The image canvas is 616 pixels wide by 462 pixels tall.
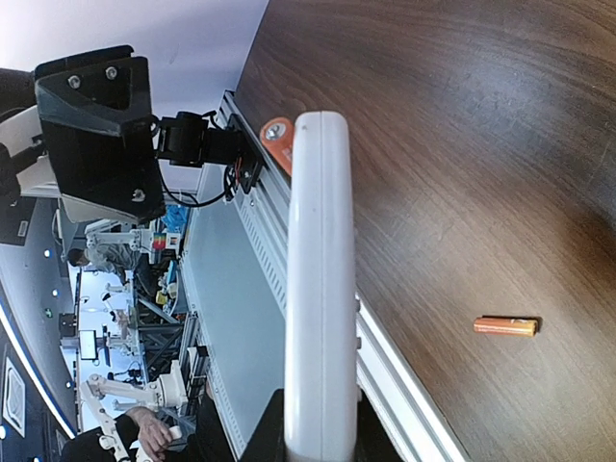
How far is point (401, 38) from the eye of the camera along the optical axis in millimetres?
260

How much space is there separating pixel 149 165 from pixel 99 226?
51.30 inches

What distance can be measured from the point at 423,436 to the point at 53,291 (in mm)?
5000

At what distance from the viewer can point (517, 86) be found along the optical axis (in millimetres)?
174

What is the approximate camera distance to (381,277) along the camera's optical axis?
279 millimetres

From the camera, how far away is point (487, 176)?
0.198m

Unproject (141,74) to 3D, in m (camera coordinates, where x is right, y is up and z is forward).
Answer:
(-0.087, 0.078, 0.138)

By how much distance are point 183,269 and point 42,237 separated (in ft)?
14.060

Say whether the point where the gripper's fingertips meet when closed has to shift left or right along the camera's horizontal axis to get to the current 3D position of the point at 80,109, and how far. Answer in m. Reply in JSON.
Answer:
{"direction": "left", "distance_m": 0.100}

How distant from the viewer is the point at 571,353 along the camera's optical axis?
0.140 metres

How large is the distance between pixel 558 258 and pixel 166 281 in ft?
6.574

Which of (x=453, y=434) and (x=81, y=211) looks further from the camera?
(x=453, y=434)

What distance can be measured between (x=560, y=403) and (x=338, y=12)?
1.449 ft

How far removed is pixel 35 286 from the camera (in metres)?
3.332

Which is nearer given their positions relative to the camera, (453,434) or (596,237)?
(596,237)

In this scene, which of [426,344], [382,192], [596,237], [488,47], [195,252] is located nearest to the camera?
[596,237]

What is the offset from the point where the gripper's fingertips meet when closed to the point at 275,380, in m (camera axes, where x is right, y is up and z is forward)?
(-0.054, -0.160, 0.336)

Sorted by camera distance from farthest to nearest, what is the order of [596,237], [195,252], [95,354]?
1. [95,354]
2. [195,252]
3. [596,237]

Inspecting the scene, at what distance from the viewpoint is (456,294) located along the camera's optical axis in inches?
8.46

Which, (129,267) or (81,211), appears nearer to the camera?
(81,211)

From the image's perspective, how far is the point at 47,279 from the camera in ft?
11.425

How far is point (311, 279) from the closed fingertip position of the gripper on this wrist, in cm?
4.7

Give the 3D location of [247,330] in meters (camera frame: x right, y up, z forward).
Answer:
(-0.106, -0.166, 0.510)

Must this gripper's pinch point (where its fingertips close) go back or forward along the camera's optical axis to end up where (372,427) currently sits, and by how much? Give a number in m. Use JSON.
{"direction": "back", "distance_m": 0.025}

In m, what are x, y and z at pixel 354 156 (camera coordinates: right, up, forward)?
(0.041, 0.071, 0.315)

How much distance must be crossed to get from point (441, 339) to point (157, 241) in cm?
92.7

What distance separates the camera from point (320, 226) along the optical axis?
7.7 centimetres
